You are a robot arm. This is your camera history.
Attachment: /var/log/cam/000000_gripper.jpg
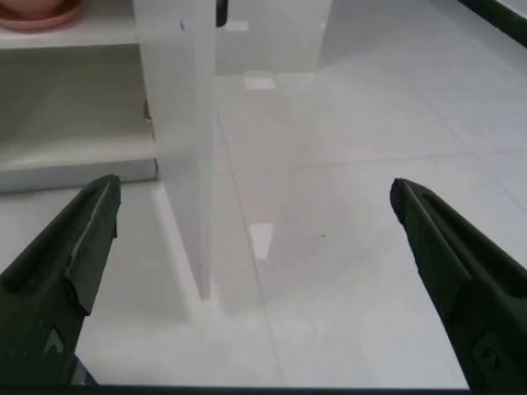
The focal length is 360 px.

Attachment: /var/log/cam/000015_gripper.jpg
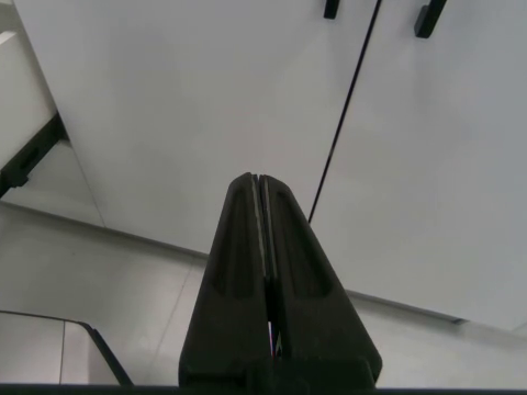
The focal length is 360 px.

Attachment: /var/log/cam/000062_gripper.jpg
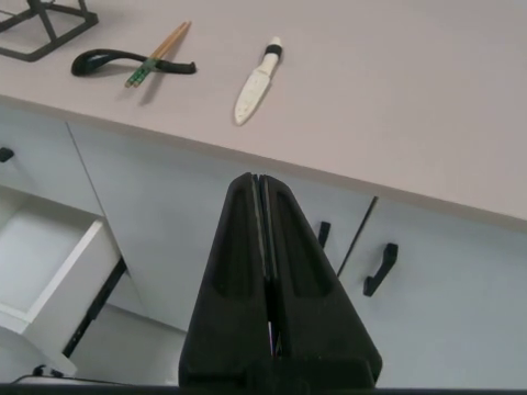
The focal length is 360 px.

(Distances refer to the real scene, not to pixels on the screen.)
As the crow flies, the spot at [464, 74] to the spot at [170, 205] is 51.3 cm.
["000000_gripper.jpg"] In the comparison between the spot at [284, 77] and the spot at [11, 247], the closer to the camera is the spot at [11, 247].
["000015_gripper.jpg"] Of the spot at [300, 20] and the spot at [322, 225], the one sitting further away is the spot at [322, 225].
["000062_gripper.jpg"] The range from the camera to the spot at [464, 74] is 60.6 cm.
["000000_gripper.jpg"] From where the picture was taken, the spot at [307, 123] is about 120.8 cm away.
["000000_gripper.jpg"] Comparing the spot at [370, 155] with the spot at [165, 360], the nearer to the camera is the spot at [165, 360].
